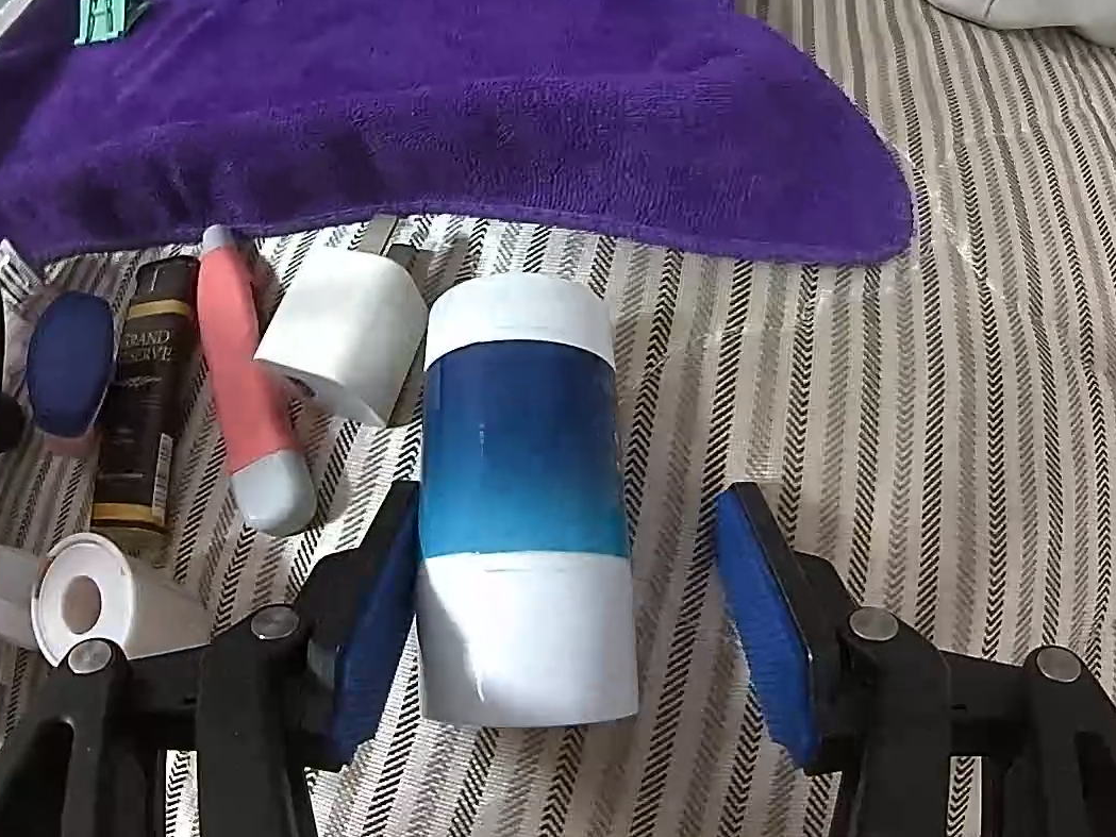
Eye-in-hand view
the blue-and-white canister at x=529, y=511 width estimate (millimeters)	33
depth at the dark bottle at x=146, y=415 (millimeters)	134
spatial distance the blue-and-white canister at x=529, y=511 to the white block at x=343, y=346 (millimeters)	51
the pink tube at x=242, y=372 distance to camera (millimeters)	134
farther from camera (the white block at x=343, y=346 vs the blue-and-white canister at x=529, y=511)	white block
